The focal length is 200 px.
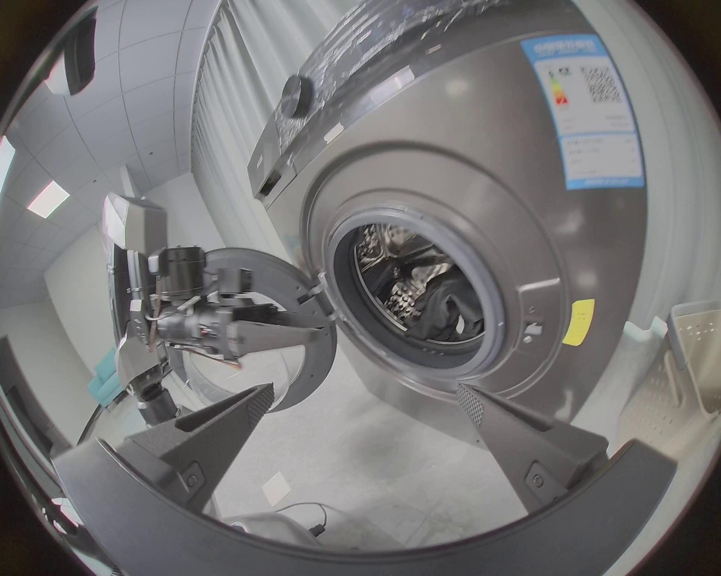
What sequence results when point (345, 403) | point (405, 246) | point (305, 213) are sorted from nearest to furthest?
1. point (305, 213)
2. point (405, 246)
3. point (345, 403)

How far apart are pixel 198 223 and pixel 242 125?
244.7 centimetres

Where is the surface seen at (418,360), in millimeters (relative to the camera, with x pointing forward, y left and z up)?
(377, -118, -148)

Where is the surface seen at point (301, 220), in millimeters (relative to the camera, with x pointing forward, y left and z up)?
(343, 110, 125)

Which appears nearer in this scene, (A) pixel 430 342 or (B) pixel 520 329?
(B) pixel 520 329

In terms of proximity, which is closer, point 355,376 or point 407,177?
point 407,177

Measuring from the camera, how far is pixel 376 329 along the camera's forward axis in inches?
17.50

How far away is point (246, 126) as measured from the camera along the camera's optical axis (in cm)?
102.0

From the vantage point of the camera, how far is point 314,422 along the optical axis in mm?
665

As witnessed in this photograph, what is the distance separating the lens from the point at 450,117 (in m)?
0.11

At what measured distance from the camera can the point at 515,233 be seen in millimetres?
137

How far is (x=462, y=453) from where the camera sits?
38.8 cm

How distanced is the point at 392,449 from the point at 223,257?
0.68 meters

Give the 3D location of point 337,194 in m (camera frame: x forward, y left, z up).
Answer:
(0.256, 0.032, 0.131)

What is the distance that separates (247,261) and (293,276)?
0.326 feet

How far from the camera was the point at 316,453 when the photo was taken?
542 mm

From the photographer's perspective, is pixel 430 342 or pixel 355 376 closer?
pixel 430 342

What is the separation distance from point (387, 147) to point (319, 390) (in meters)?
0.91

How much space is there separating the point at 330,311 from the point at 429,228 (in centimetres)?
31.9

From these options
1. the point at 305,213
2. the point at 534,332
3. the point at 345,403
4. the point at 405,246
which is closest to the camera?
the point at 534,332

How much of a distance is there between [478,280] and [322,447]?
72.6 centimetres

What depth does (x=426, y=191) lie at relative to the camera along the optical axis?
17.5cm

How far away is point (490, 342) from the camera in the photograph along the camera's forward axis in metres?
0.21
